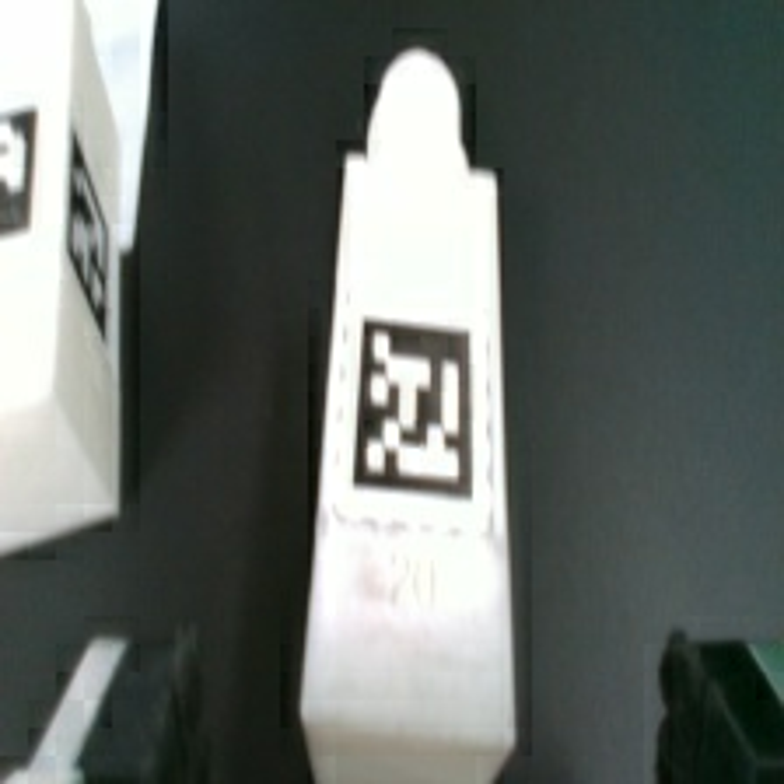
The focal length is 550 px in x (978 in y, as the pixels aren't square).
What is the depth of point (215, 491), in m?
0.119
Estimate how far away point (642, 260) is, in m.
0.145
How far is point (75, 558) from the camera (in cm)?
11.3
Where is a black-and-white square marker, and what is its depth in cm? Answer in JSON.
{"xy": [414, 386], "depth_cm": 9.4}
